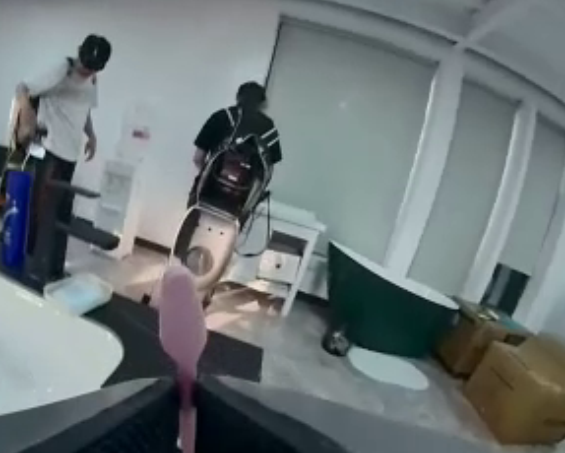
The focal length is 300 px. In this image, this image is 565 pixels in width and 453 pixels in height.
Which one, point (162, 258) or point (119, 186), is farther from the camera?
point (162, 258)

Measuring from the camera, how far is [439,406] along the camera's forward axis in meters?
1.85

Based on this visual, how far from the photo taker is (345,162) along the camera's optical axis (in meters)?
2.81

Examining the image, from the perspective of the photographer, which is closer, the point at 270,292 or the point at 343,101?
the point at 270,292

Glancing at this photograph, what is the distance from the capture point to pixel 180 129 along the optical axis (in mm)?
2600

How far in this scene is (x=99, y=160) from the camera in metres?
2.58

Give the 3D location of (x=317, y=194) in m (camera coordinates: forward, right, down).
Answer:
(2.843, 0.333, -0.300)

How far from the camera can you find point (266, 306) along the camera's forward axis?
247.4 centimetres

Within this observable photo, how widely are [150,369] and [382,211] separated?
2.82 m

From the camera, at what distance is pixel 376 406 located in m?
1.66

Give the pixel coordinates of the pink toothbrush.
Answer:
(180,320)

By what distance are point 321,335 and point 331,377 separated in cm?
51.4

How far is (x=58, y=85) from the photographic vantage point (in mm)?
1248

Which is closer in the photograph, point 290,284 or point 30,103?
point 30,103

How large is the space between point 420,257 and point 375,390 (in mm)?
1538

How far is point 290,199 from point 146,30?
2.19m

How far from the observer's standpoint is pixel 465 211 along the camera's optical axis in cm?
290.9

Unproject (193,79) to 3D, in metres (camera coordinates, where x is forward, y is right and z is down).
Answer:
(2.537, -0.765, -1.389)
